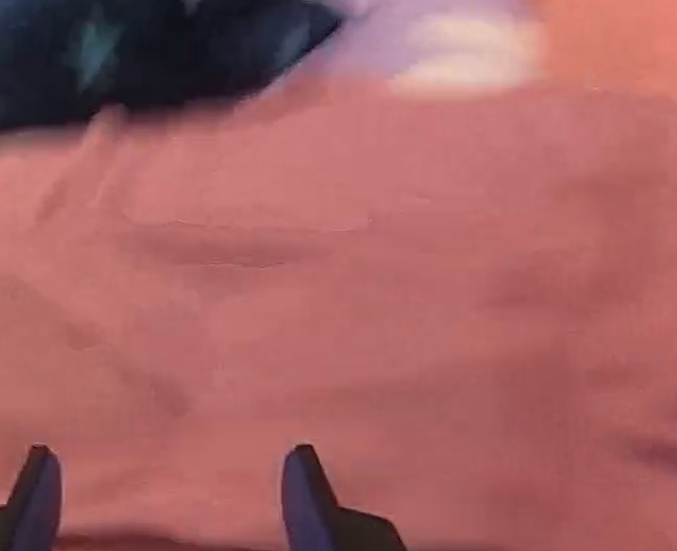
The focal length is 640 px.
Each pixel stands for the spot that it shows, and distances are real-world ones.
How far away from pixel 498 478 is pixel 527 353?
3.5 centimetres

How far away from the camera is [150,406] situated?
0.547 ft

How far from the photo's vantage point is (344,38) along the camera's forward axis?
1.105 ft

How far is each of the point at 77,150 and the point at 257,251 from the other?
0.358 feet

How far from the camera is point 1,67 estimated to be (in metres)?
0.263

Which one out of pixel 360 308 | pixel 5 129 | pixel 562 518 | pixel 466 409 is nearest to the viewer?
pixel 562 518

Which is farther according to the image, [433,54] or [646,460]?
[433,54]

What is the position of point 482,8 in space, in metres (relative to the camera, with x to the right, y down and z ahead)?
(0.092, -0.154, 0.351)

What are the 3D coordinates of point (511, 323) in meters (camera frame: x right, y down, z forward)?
(0.047, 0.012, 0.169)

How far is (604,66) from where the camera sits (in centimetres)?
24.5

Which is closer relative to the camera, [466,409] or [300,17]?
[466,409]

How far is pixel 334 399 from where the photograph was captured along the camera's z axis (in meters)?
0.162

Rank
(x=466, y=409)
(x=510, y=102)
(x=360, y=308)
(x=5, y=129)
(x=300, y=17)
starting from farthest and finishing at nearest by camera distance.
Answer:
1. (x=300, y=17)
2. (x=5, y=129)
3. (x=510, y=102)
4. (x=360, y=308)
5. (x=466, y=409)

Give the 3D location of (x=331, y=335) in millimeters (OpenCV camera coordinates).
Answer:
(-2, 16, 175)

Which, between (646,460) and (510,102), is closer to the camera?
(646,460)

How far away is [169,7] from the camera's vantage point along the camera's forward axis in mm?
232

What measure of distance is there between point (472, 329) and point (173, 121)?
15.6 centimetres

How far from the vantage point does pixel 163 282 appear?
0.194m

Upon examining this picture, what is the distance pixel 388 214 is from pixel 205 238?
2.33 inches

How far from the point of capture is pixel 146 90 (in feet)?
0.822

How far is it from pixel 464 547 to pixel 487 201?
0.352 ft

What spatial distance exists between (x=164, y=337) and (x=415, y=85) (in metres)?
0.149

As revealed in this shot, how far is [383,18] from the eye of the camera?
0.359 meters
